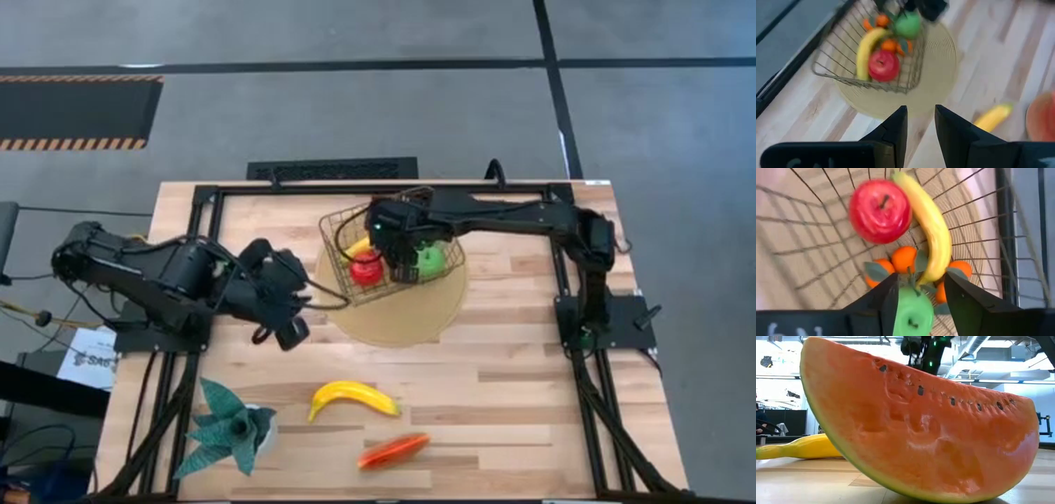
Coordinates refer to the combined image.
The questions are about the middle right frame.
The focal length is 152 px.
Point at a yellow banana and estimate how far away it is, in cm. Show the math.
Position in the image: (931, 229)
Opposite edges: (915, 179), (937, 279)
Size in the image = sqrt((937 - 915)**2 + (279 - 179)**2) = 102 px
Physical size ~ 14.8 cm
Distance from the camera = focal length * physical size / size in the image = 152 * 14.8 / 102 = 22.1 cm
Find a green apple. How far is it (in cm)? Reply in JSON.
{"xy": [912, 313], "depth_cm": 19.0}
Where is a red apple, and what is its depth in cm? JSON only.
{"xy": [880, 211], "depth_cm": 16.7}
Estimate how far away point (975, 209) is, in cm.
28.1
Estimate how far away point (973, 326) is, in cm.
6.9
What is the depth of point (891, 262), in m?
0.242
